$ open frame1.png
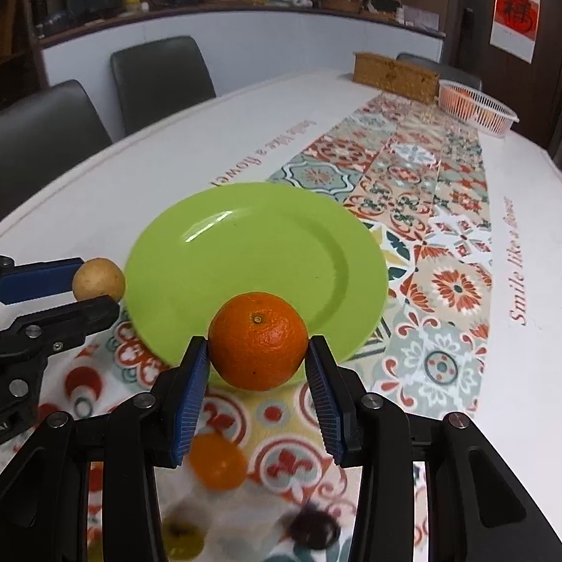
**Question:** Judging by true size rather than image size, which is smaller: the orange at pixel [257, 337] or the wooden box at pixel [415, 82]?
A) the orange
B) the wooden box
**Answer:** A

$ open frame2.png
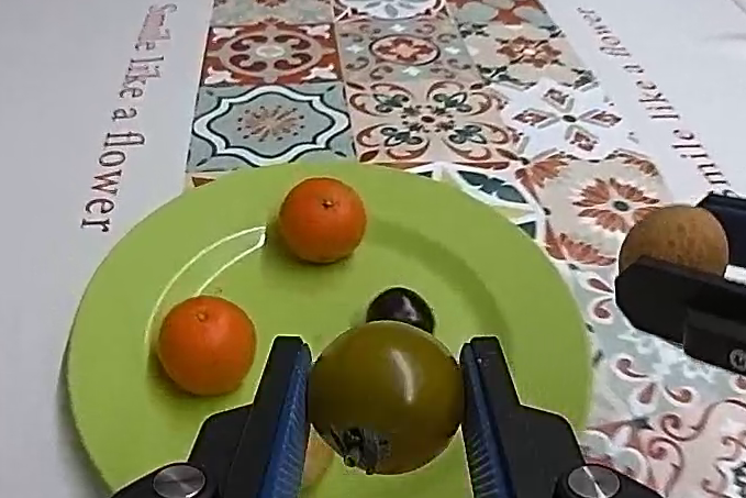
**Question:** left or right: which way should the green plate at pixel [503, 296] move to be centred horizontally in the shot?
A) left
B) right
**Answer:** A

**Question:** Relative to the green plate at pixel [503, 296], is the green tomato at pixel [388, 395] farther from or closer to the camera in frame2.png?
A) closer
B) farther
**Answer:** A

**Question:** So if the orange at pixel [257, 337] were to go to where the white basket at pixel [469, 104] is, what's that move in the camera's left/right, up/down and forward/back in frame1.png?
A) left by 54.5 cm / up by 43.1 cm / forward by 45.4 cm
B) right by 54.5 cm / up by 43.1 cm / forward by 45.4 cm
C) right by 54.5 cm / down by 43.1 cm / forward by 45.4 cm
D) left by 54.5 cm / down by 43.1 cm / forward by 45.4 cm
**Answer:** B

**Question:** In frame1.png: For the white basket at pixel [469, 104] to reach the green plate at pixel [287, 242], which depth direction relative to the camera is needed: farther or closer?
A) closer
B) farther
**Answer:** A

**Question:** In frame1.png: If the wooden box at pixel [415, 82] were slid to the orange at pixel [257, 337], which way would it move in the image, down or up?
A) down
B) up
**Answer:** A

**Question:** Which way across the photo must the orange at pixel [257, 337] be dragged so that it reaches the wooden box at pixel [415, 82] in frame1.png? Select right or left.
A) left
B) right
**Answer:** B

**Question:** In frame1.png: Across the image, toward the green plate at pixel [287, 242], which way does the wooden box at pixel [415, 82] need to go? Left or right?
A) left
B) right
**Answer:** A

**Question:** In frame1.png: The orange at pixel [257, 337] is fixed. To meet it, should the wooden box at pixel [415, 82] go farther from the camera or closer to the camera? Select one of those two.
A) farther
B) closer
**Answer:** B

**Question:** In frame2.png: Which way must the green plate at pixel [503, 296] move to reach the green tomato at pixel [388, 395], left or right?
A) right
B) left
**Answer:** B

